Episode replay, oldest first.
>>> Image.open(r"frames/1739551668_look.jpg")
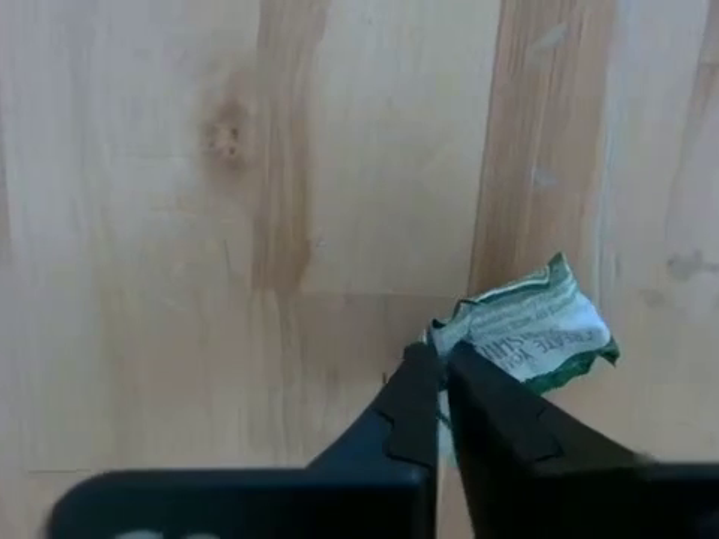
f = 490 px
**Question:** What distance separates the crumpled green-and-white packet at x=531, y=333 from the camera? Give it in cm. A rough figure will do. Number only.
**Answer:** 10

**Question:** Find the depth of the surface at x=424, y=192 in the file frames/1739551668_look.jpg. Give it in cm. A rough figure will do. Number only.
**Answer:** 10

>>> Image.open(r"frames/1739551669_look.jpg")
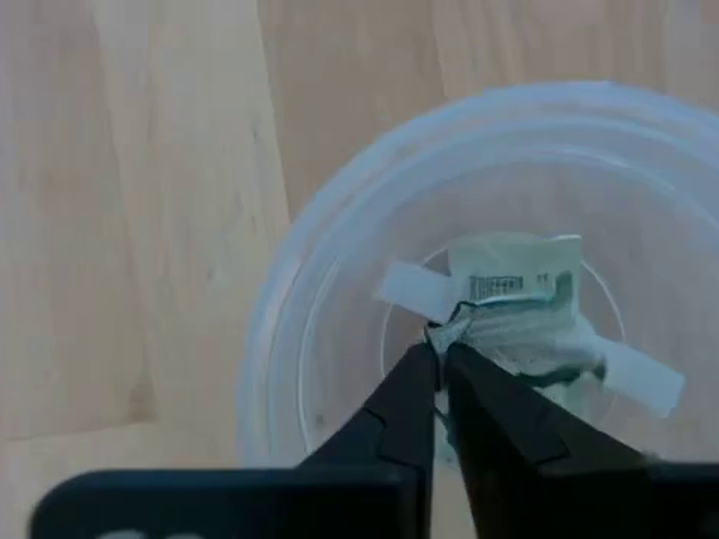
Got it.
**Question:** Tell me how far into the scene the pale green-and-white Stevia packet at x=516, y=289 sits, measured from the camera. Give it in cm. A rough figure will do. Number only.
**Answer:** 11

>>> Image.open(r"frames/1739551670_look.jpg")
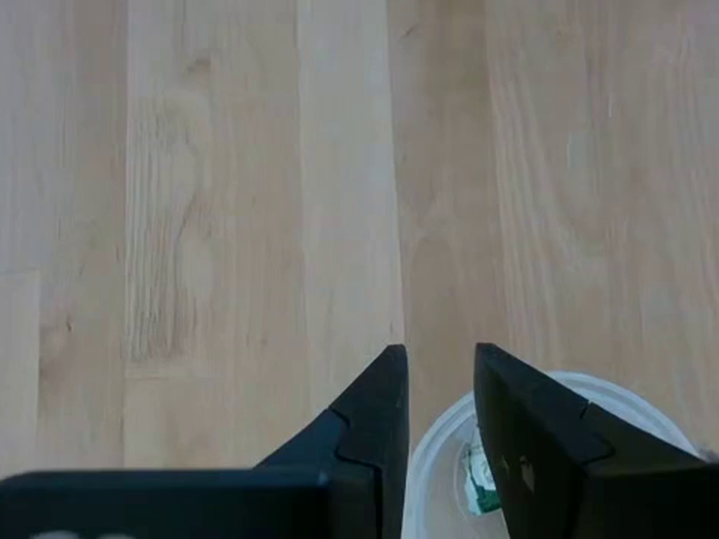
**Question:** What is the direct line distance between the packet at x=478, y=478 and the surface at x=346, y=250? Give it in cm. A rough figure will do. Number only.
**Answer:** 12

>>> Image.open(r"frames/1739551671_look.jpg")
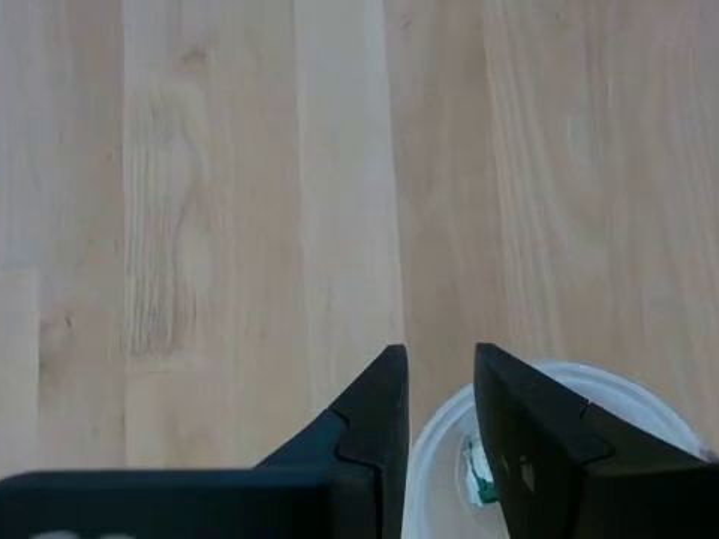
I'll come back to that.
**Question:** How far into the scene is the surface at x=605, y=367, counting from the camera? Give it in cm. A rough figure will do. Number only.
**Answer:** 20

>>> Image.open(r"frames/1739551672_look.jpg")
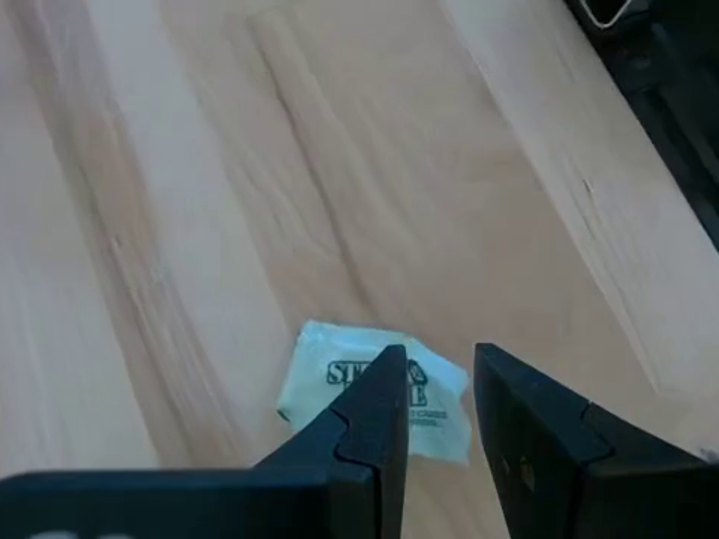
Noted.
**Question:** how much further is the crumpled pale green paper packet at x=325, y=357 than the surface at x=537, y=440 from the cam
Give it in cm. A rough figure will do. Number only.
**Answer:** 7

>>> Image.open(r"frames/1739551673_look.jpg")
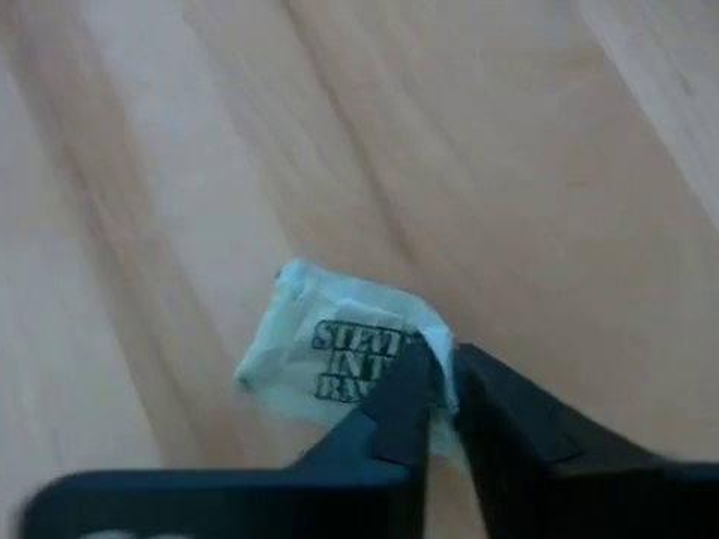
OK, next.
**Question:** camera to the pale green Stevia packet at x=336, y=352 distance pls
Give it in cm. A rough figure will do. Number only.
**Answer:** 10

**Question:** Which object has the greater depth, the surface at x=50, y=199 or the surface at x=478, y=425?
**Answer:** surface at x=50, y=199

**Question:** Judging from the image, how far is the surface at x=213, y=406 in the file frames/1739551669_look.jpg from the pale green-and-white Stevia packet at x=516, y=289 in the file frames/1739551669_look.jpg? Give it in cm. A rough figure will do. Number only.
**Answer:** 9

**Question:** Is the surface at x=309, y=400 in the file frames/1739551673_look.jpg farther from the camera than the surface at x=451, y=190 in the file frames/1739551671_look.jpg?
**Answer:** Nope.

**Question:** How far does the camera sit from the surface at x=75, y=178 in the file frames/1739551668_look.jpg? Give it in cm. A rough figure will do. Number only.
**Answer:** 9

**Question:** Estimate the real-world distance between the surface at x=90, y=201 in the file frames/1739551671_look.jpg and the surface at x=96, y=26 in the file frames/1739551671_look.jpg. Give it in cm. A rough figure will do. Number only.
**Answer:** 10

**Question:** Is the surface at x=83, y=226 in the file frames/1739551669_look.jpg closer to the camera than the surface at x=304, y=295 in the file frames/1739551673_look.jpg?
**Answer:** Nope.

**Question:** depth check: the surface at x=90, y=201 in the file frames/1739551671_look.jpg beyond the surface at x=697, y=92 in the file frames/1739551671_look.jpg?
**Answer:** Yep.

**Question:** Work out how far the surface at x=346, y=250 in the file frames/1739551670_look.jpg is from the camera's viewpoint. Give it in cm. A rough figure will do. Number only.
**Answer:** 23

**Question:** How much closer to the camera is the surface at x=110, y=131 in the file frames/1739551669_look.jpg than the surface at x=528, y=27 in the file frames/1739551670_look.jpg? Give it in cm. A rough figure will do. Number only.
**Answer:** 9

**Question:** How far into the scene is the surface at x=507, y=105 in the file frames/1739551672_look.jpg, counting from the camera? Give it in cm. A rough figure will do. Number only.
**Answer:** 17

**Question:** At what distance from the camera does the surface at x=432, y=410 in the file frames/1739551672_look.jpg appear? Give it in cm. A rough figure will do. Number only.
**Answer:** 13

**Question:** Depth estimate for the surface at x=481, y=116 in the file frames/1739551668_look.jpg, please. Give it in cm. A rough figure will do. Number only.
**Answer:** 10

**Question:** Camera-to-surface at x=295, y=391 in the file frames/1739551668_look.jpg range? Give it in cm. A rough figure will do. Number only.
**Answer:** 11

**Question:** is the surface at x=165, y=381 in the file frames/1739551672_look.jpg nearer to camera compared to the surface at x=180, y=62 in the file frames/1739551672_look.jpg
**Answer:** Yep.

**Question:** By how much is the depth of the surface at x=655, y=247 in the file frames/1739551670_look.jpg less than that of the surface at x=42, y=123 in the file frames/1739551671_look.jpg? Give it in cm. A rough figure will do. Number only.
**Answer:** 6

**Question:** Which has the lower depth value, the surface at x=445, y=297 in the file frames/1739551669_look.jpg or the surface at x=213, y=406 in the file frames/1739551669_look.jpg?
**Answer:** surface at x=445, y=297 in the file frames/1739551669_look.jpg

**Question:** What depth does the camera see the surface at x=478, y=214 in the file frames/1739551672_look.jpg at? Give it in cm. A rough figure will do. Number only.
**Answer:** 16

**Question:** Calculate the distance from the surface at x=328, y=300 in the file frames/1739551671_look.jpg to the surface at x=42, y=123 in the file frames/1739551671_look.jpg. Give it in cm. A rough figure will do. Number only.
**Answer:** 18

